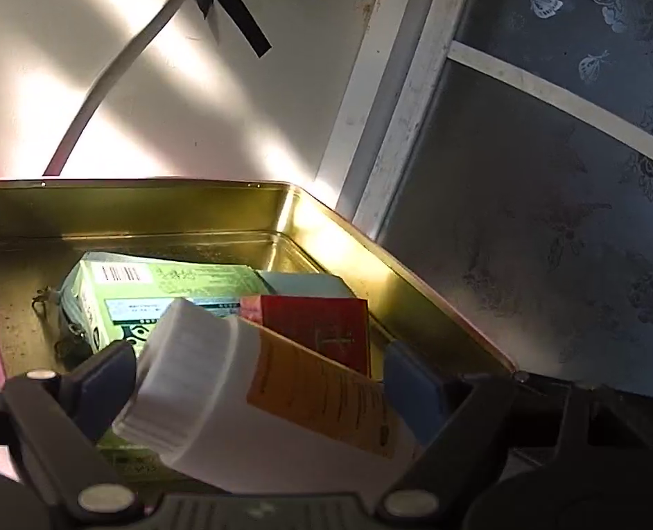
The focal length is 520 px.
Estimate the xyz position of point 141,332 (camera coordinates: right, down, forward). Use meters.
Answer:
(-0.100, 0.038, 0.269)

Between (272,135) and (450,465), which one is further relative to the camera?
(272,135)

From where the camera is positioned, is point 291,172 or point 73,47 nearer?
point 73,47

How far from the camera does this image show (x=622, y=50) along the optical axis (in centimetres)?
45.1

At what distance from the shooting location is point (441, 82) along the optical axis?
0.601m

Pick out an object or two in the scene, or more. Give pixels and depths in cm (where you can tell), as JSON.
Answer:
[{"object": "open tin", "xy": [341, 228], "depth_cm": 47.7}, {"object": "white bottle", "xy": [244, 398]}, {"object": "red box", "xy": [313, 329], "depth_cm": 31.3}, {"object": "green box", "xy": [161, 287]}]

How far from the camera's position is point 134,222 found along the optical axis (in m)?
0.439

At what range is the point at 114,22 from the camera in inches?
13.98

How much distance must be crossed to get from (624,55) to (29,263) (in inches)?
23.88

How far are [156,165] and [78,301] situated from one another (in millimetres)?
211

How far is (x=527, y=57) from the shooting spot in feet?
1.724

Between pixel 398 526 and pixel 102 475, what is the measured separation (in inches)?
1.63

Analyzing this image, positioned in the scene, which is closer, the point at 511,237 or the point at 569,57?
the point at 569,57

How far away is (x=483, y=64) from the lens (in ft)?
1.840

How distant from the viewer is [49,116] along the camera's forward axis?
358 mm

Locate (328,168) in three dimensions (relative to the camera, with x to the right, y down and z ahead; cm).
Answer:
(0.4, -12.5, 66.1)

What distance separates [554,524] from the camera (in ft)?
0.190

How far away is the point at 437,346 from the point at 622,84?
34.5 centimetres
